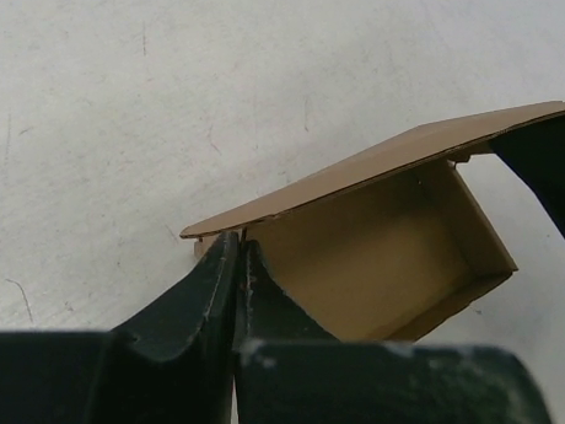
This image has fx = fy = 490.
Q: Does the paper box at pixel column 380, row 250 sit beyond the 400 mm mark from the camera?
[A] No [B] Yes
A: [A]
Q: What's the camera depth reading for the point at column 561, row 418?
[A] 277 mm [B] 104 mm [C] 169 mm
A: [A]
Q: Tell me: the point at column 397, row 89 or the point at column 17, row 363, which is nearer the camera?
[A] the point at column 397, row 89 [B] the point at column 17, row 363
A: [B]
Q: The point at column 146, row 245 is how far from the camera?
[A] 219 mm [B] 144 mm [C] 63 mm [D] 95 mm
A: [A]
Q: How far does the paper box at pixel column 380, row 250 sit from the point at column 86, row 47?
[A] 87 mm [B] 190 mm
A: [B]
